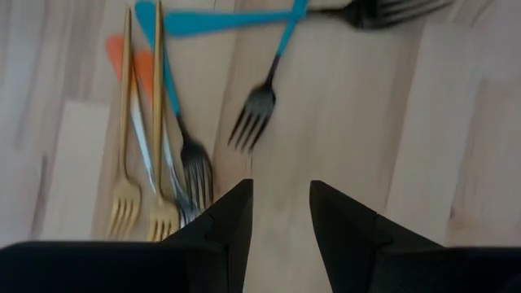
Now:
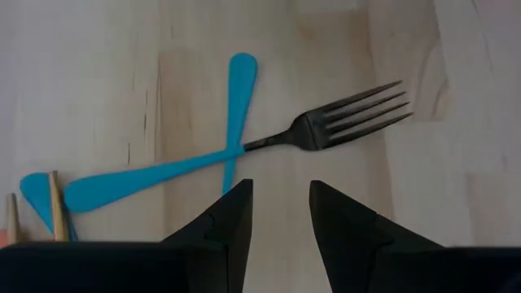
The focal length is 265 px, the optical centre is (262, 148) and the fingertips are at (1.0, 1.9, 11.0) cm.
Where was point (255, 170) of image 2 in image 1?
[307, 42]
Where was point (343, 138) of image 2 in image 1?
[386, 25]
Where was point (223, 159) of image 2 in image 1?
[287, 18]
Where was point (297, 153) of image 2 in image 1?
[345, 31]
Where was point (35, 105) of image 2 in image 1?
out of view
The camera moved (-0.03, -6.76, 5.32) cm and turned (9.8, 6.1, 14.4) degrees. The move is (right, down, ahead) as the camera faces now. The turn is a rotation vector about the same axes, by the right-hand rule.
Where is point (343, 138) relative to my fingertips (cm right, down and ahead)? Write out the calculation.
In image 1: (386, 25)
Lens distortion: small
Corrected for the turn = (386, 25) rotated by (-9.8, -6.1, -14.4) degrees = (321, 59)
Shift in y = 59 - 138 = -79 px
Pixels from centre = 59 - 148 = -89 px
Depth = (focal length * move down - pixels from centre * move ahead) / shift = (265 * (-6.76) - (-89) * 5.32) / (-79) = (-1791.4 - (-473.48)) / (-79) = -1317.92 / (-79) = 16.7 cm
Right of the camera = (x - centre x) * depth / focal length = (343 - 262) * 16.7 / 265 = 5.1 cm
Down from the camera = (y - centre y) * depth / focal length = (138 - 148) * 16.7 / 265 = -0.6 cm
Offset = (right, down, depth) - fingertips = (5.1, -0.6, 16.7) - (1.0, 1.9, 11.0) = (4.1, -2.5, 5.7) cm
Between the fingers? no
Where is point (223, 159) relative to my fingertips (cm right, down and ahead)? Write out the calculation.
In image 1: (287, 18)
Lens distortion: small
Corrected for the turn = (287, 18) rotated by (-9.8, -6.1, -14.4) degrees = (233, 71)
Shift in y = 71 - 159 = -88 px
Pixels from centre = 71 - 148 = -77 px
Depth = (focal length * move down - pixels from centre * move ahead) / shift = (265 * (-6.76) - (-77) * 5.32) / (-88) = (-1791.4 - (-409.64)) / (-88) = -1381.76 / (-88) = 15.7 cm
Right of the camera = (x - centre x) * depth / focal length = (223 - 262) * 15.7 / 265 = -2.3 cm
Down from the camera = (y - centre y) * depth / focal length = (159 - 148) * 15.7 / 265 = 0.7 cm
Offset = (right, down, depth) - fingertips = (-2.3, 0.7, 15.7) - (1.0, 1.9, 11.0) = (-3.3, -1.2, 4.7) cm
Between the fingers? no
